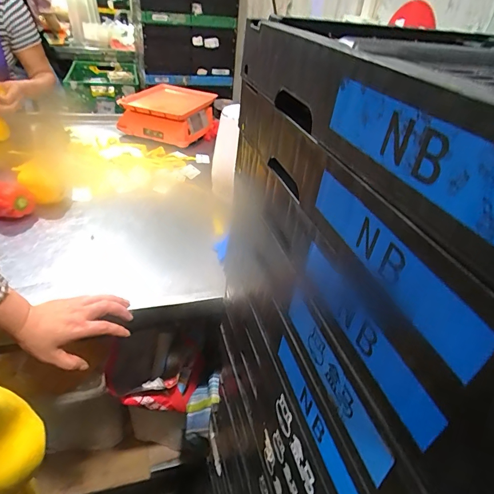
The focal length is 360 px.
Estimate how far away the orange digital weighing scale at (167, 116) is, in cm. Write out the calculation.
Edge pixels: (117, 103), (213, 121)
Real size: about 38.2 cm
Size in pixels = sqrt((213 - 117)^2 + (121 - 103)^2) = 98 px
Distance from the camera = focal length * real size / size in pixels = 360 * 38.2 / 98 = 140.3 cm
